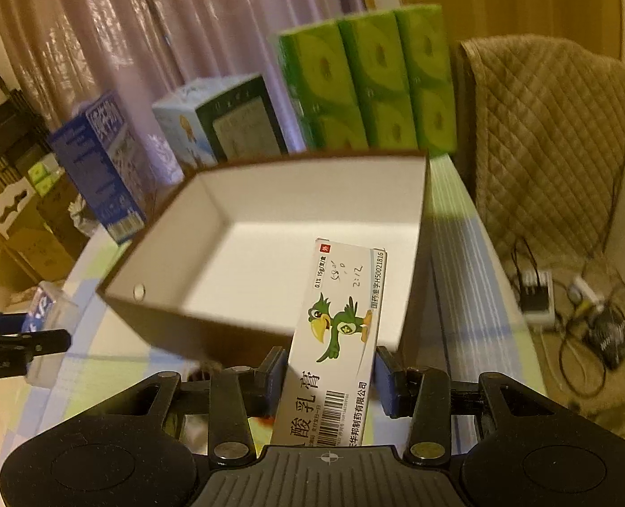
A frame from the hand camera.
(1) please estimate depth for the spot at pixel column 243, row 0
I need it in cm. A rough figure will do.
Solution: The spot at pixel column 243, row 0 sits 103 centimetres from the camera.
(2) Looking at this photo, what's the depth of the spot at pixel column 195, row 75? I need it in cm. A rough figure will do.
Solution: Seen from the camera, the spot at pixel column 195, row 75 lies at a depth of 124 centimetres.
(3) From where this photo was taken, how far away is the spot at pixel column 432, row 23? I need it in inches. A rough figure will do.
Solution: From where the picture was taken, the spot at pixel column 432, row 23 is about 15 inches away.
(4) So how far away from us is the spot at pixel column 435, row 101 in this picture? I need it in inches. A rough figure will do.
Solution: From the viewpoint of this photo, the spot at pixel column 435, row 101 is 18 inches away.
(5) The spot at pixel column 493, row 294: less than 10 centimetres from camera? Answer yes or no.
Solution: no
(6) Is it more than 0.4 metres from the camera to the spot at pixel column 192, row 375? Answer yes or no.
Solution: no
